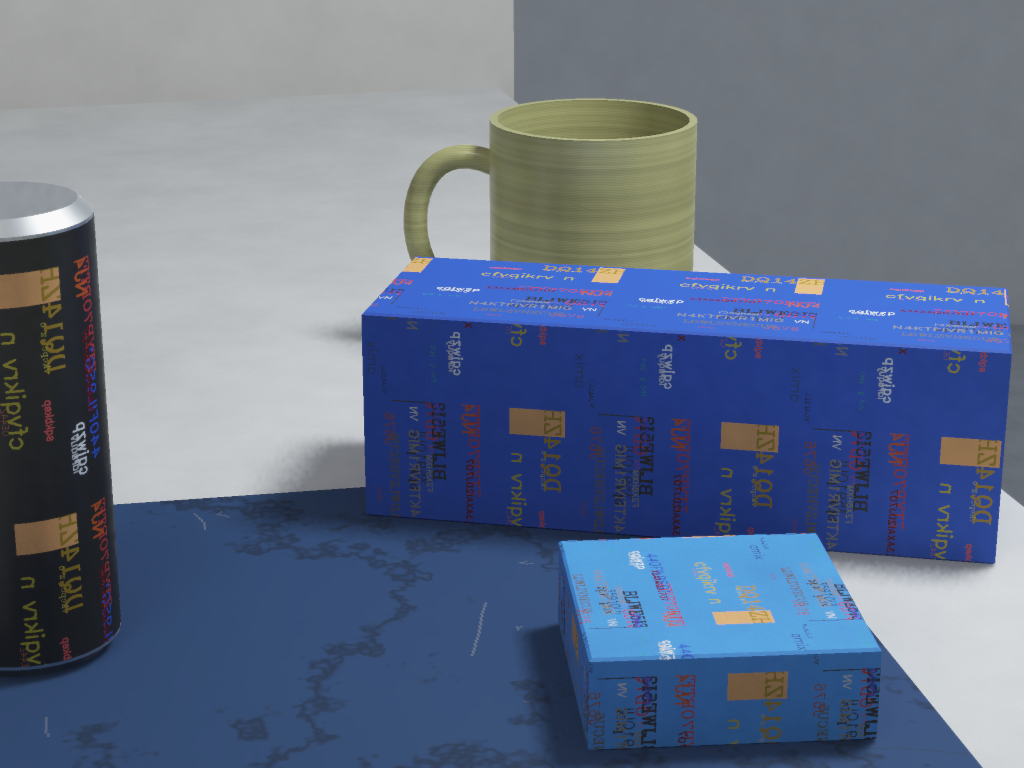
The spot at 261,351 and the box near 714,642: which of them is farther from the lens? spot at 261,351
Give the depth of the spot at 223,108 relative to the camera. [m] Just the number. 1.375
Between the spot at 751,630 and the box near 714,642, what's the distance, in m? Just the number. 0.013
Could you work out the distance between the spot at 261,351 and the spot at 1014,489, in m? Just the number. 2.004
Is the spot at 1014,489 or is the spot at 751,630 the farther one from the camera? spot at 1014,489
